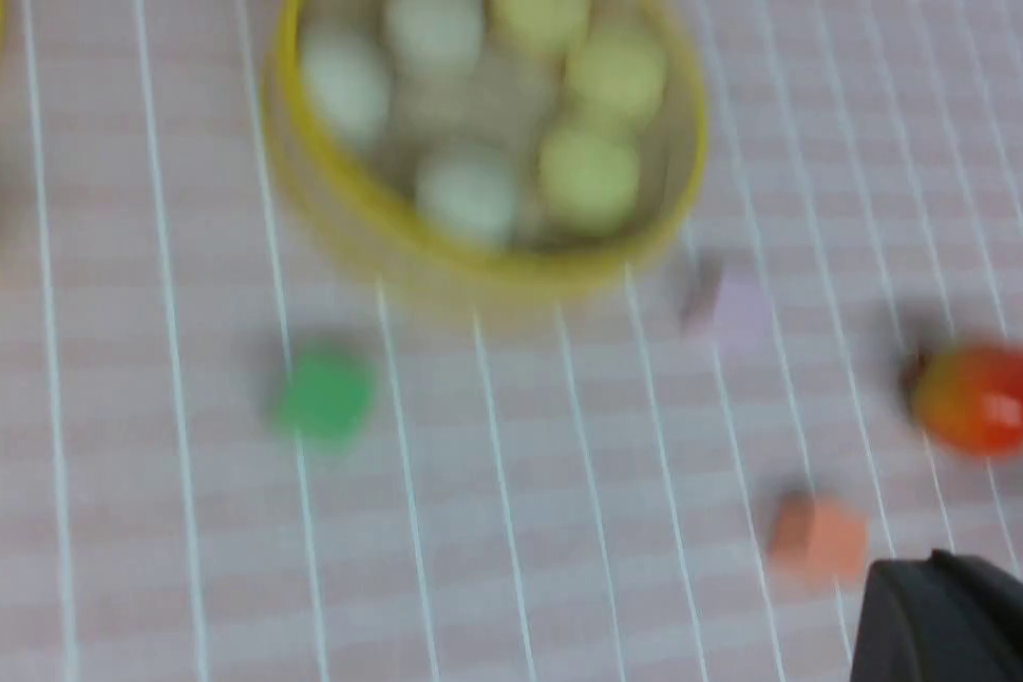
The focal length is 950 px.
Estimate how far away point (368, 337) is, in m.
0.474
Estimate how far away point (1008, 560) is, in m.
0.603
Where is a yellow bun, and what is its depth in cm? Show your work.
Location: (590, 159)
Edges: (583, 234), (593, 122)
Span in the image = sqrt((593 - 583)^2 + (234 - 122)^2) = 112 px
Real span: about 5.7 cm
Depth = focal length * real span / span in the image = 950 * 5.7 / 112 = 48.3 cm
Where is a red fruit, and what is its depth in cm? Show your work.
Location: (980, 389)
Edges: (980, 342), (980, 457)
Span in the image = 457 - 342 = 115 px
Real span: about 6.6 cm
Depth = focal length * real span / span in the image = 950 * 6.6 / 115 = 54.5 cm
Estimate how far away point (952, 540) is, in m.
0.592
